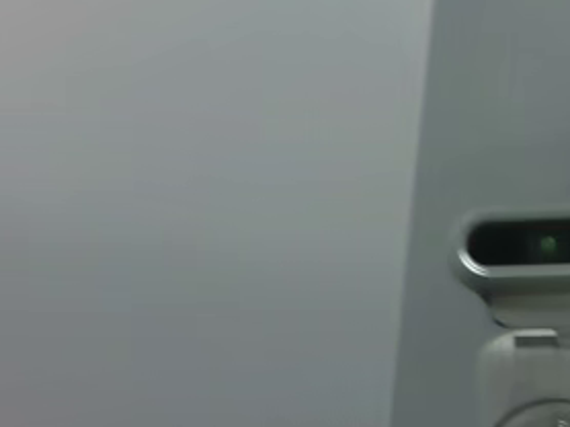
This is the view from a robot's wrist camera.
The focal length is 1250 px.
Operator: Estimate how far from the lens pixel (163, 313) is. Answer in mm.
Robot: About 838 millimeters.
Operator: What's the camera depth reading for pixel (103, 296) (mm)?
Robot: About 843 millimeters.
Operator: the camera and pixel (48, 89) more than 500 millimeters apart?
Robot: Yes.
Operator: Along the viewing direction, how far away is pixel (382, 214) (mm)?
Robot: About 829 millimeters.
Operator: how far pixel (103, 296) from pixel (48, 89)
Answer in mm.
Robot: About 149 millimeters.
